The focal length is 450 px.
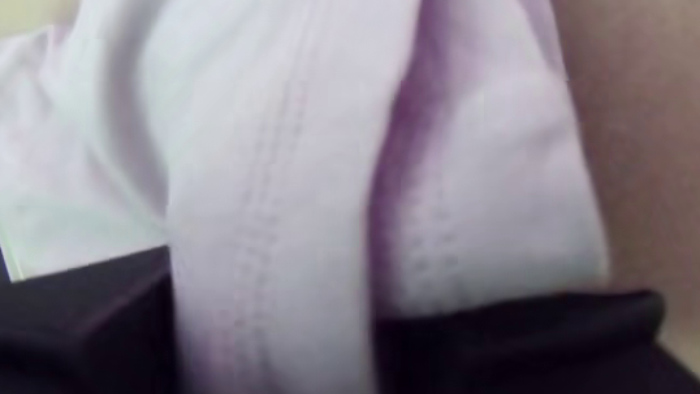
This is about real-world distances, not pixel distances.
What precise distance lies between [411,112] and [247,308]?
37 millimetres

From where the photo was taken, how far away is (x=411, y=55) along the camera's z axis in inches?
2.40

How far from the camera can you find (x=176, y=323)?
69mm

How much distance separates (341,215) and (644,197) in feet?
0.20

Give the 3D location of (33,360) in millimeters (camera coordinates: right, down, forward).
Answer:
(-30, 18, 34)

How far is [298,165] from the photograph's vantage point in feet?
0.21

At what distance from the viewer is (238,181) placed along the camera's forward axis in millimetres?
65

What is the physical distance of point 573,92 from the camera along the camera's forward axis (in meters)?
0.08

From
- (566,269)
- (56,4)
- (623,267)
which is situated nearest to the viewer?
(566,269)

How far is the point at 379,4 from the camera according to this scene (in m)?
0.06

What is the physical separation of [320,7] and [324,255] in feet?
0.12

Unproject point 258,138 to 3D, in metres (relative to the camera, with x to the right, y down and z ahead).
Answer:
(-0.013, -0.009, 0.064)

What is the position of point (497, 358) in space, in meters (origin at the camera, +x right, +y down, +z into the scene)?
(0.016, 0.017, 0.043)

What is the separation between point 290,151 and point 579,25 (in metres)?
0.06

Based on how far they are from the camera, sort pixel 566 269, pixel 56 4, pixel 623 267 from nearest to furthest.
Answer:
pixel 566 269
pixel 623 267
pixel 56 4

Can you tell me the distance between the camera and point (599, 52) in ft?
0.23

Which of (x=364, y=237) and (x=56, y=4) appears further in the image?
(x=56, y=4)

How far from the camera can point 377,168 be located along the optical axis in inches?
2.45

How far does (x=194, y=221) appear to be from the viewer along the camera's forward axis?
67 millimetres

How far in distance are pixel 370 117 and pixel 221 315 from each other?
0.04 meters

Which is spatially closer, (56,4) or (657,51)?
(657,51)

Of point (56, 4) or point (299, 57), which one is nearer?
point (299, 57)
